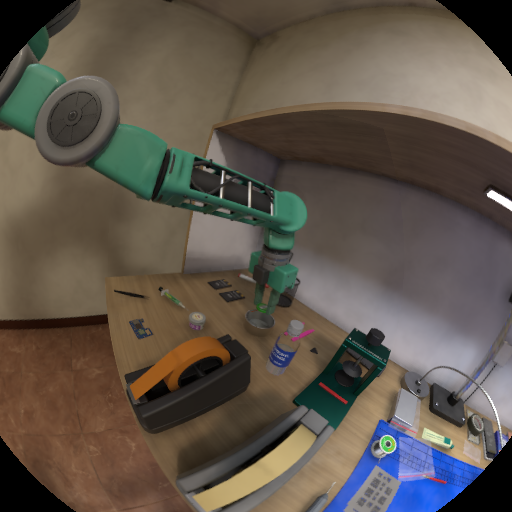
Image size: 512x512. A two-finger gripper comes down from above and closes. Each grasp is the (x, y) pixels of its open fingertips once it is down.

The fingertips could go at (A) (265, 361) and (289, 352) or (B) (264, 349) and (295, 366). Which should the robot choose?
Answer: B

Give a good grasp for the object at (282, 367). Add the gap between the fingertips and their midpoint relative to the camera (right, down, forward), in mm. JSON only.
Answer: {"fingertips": [[265, 351], [294, 364]], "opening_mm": 66, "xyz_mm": [49, 208, 343]}

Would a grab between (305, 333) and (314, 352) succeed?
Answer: No

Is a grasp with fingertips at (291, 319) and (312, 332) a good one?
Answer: No

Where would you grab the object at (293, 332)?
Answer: [[280, 330], [302, 340]]

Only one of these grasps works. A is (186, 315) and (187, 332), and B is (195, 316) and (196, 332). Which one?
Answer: B

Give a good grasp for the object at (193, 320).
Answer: [[184, 322], [208, 325]]

